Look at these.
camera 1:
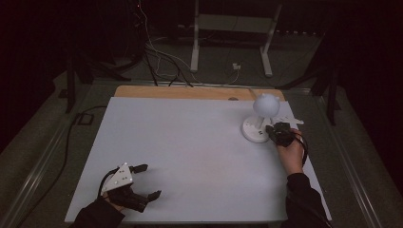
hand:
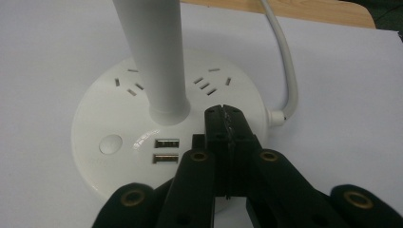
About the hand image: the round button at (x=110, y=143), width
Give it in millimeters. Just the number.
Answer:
13
